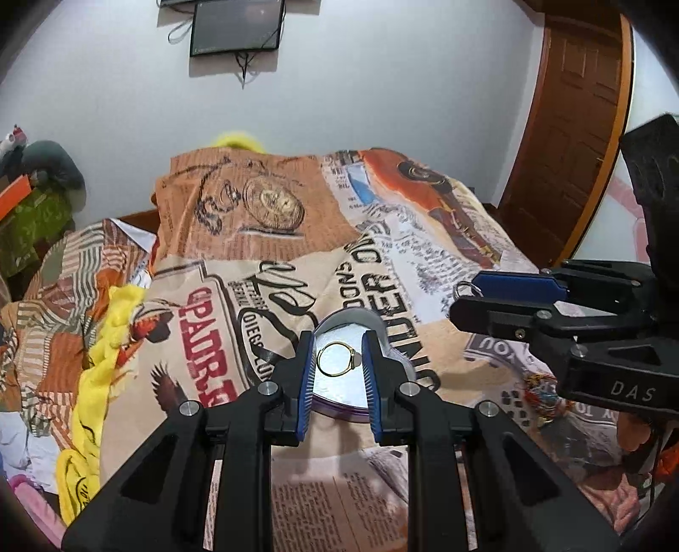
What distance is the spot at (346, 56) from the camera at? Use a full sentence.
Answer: The picture puts the spot at (346, 56) at a depth of 963 millimeters.
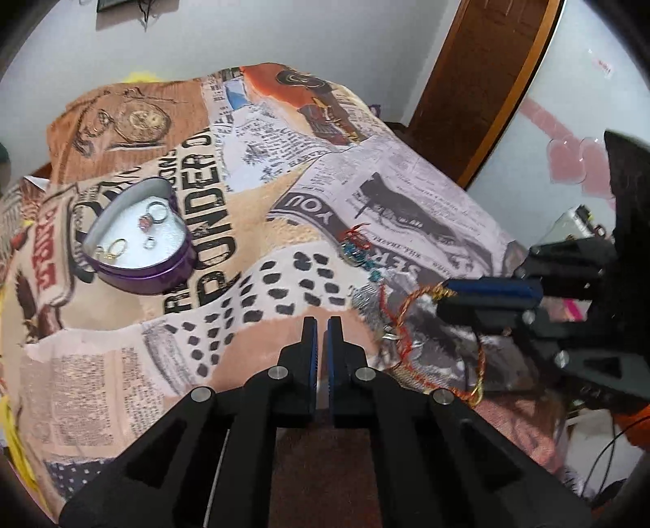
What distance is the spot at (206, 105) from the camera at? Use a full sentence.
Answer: The picture puts the spot at (206, 105) at a depth of 465 millimeters.
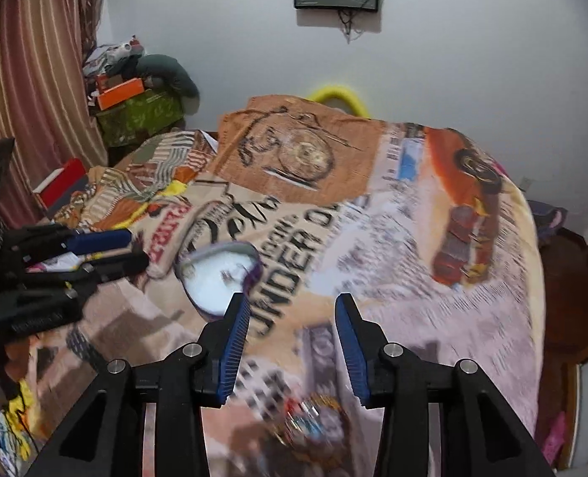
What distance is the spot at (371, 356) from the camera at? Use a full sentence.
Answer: The picture puts the spot at (371, 356) at a depth of 76 millimeters.
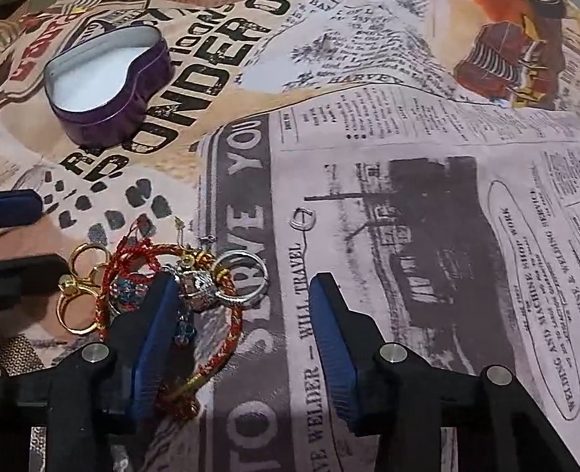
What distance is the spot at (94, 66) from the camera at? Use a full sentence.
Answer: The picture puts the spot at (94, 66) at a depth of 227 millimeters.
